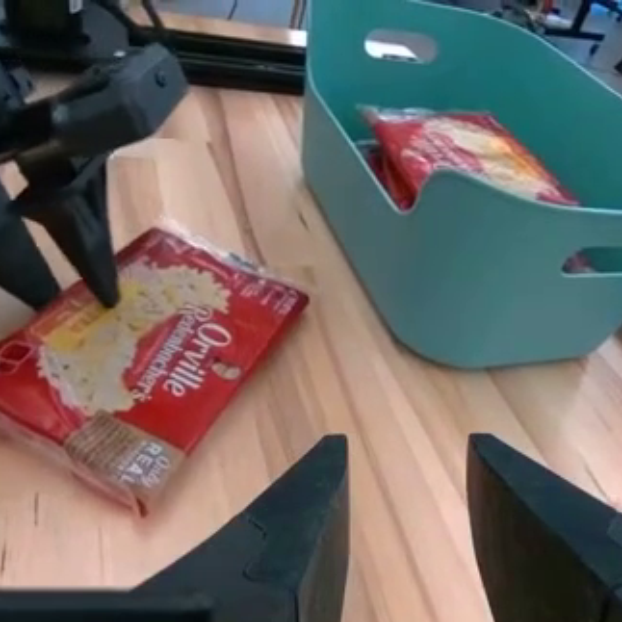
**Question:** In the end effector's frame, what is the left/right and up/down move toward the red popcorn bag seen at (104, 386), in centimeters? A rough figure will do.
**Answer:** 12 left and 5 down

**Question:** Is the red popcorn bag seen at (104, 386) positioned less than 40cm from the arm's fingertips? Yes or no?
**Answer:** Yes.

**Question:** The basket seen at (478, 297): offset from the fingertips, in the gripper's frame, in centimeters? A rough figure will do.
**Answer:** 5 right, 3 down and 20 forward

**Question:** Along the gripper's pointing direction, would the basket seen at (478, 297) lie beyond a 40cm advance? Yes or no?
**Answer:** No.

